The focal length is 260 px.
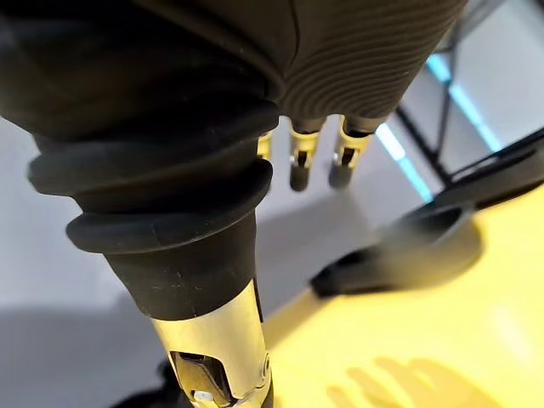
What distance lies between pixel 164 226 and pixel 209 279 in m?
0.026

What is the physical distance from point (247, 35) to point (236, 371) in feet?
0.336

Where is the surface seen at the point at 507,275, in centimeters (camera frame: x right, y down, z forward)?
(16.6, 4.3, 17.4)

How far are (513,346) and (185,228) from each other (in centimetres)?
19.6

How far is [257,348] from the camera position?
0.339 ft

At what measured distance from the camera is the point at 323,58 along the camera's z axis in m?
0.068

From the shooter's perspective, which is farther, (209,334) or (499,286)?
(499,286)

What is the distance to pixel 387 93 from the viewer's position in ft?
0.274

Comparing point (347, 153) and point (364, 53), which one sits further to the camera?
point (347, 153)

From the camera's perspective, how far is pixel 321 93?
84 millimetres

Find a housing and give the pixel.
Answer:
(407,246)

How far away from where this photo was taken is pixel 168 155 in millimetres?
52

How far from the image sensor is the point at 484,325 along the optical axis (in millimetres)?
156

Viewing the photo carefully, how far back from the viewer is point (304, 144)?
0.511 feet

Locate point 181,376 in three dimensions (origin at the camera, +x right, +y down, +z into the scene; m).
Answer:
(-0.029, 0.057, 0.090)

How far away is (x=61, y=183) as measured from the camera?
0.180ft

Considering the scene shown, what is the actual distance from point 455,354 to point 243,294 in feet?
0.459

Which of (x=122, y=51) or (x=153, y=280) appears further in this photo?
(x=153, y=280)
